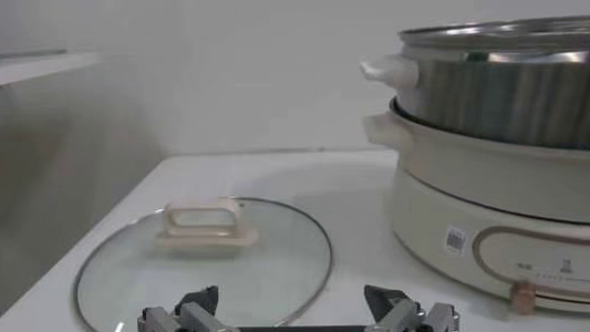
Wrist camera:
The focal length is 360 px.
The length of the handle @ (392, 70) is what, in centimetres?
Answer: 5.0
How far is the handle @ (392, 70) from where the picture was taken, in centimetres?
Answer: 33.1
